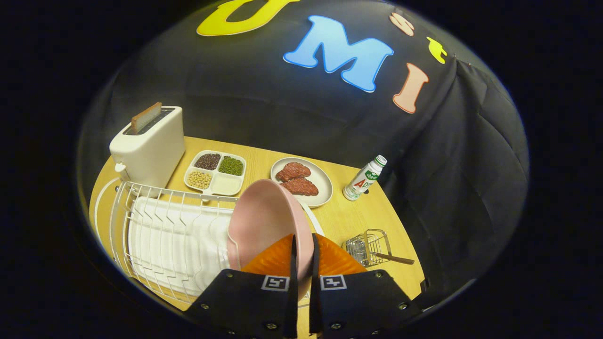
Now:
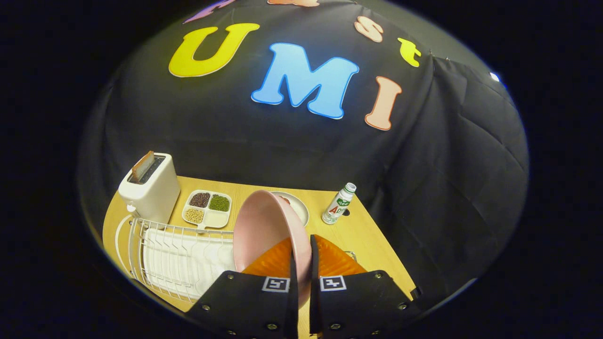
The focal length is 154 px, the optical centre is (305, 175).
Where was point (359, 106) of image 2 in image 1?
[389, 85]
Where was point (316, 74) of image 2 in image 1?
[353, 48]
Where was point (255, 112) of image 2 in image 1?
[285, 73]
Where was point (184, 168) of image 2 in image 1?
[194, 126]
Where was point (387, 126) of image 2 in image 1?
[412, 109]
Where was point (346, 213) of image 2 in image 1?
[367, 190]
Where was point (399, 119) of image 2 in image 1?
[422, 106]
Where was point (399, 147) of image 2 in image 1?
[418, 133]
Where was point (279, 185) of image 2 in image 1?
[299, 153]
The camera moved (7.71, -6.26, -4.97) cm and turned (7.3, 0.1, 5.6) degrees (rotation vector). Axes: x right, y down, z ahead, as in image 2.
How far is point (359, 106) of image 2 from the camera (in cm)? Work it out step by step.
Match in image 1: (389, 85)
Lens distortion: too large to triangulate
Depth by eye ≈ 54.7 cm
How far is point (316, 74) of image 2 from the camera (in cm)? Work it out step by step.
Match in image 1: (353, 48)
Lens distortion: too large to triangulate
Depth by eye ≈ 43.3 cm
